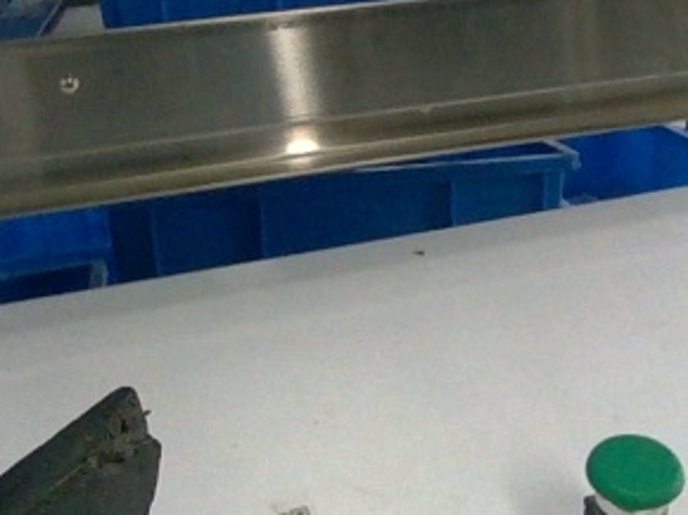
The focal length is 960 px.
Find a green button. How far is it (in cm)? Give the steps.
Location: (634, 471)
Edges: (587, 473), (682, 473)
Size in pixels = 682 − 587 = 95 px
Real size ≈ 3.6 cm
Depth = focal length × real size ÷ size in pixels = 960 × 3.6 ÷ 95 = 36.4 cm
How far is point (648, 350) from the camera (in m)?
0.55
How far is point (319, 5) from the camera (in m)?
0.57
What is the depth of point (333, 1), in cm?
56.9
